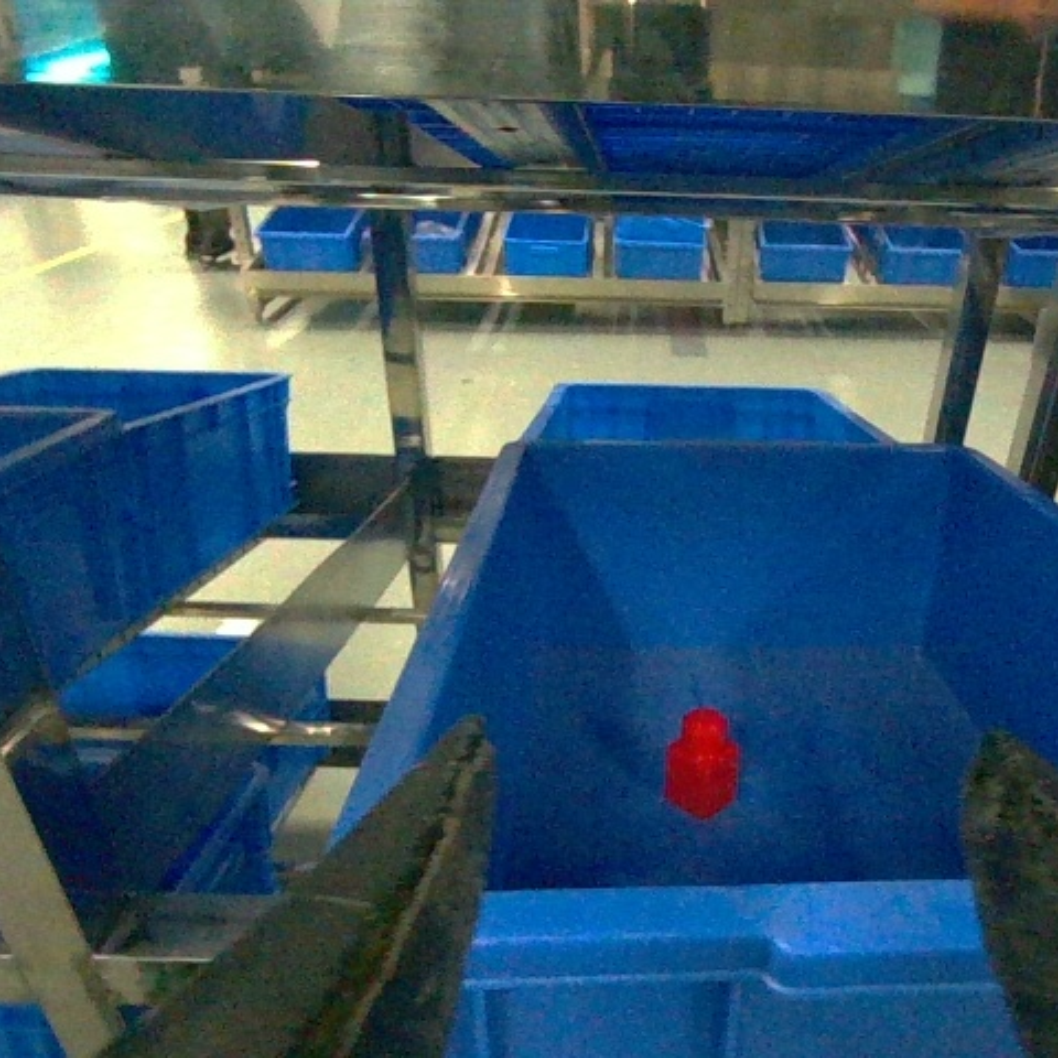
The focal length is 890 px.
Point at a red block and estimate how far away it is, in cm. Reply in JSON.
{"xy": [702, 763], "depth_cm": 49.8}
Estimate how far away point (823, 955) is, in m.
0.206
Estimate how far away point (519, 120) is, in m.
0.334
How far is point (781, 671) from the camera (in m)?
0.673
